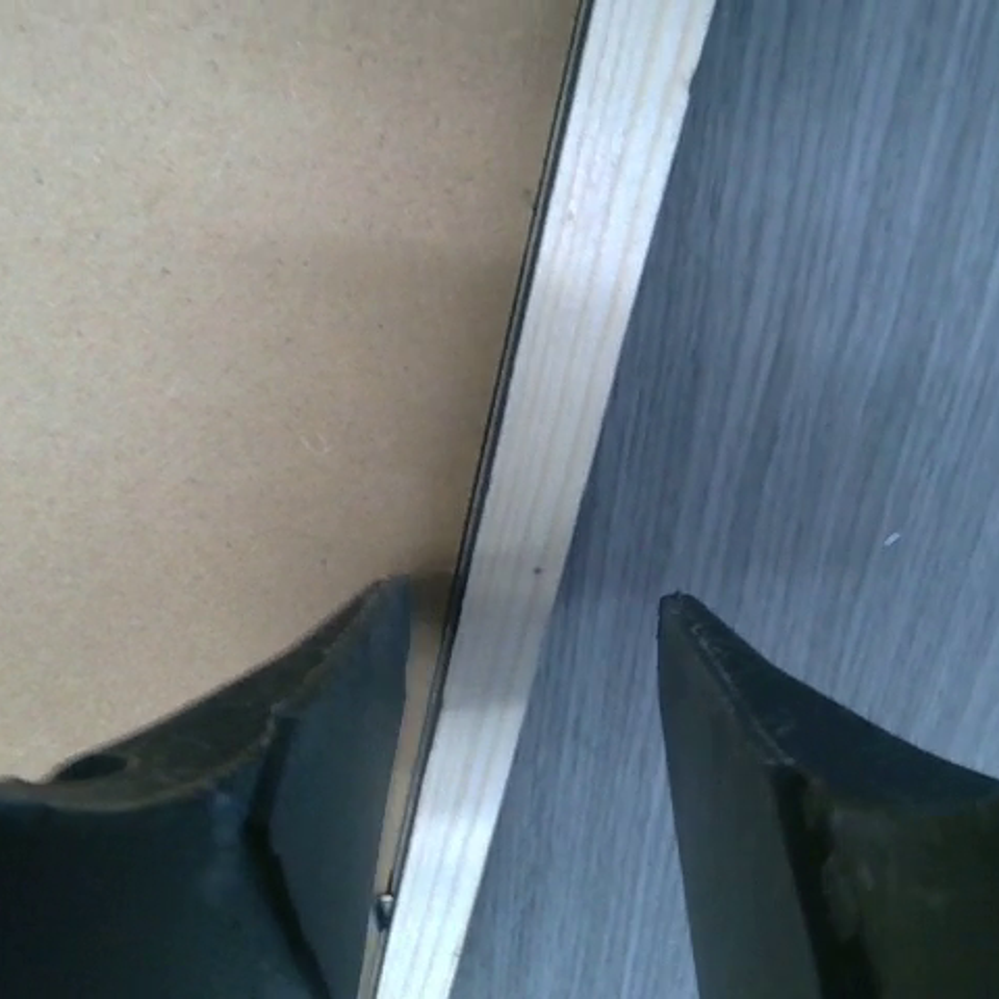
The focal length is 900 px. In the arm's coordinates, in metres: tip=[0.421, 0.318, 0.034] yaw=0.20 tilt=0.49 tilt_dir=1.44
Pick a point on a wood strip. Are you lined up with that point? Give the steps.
Wood strip: at (637, 46)
Going straight down, the gripper lands at: (530, 604)
Offset right in the image ≈ 0.014 m
Offset up in the image ≈ 0.083 m
Image right, in the arm's axes = (cos(yaw), sin(yaw)) = (cos(0.20), sin(0.20)) = (0.980, 0.199)
Image up, in the arm's axes = (-sin(yaw), cos(yaw)) = (-0.199, 0.980)
Move = offset right * image right + offset up * image up = 0.014 * (0.980, 0.199) + 0.083 * (-0.199, 0.980) = (-0.003, 0.084) m
Target = tip + move = (0.421, 0.318) + (-0.003, 0.084) = (0.418, 0.402) m
Length of the move = sqrt((-0.003)^2 + 0.084^2) = 0.084 m
Lined up (within 0.02 m)? 0.084 >= 0.02, so no
